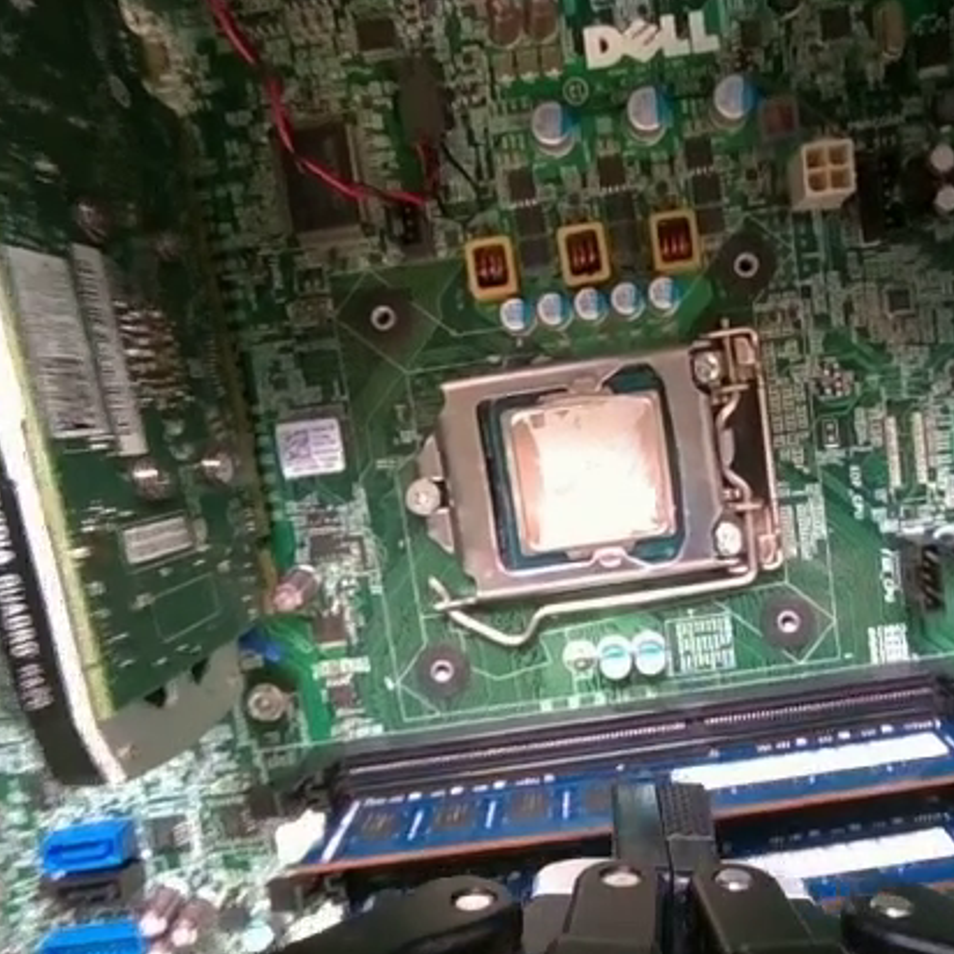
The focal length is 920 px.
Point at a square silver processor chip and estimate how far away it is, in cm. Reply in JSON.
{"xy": [589, 455], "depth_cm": 18.7}
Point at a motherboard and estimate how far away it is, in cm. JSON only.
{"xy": [496, 341], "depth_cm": 18.8}
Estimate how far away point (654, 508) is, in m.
0.189
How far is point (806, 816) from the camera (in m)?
0.181
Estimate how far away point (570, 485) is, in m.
0.188
